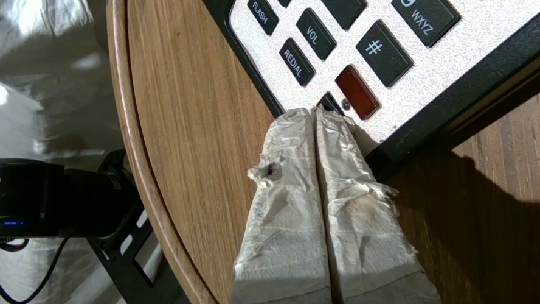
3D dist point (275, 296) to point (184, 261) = 215 millimeters
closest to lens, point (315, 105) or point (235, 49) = point (315, 105)
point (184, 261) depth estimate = 273 millimeters
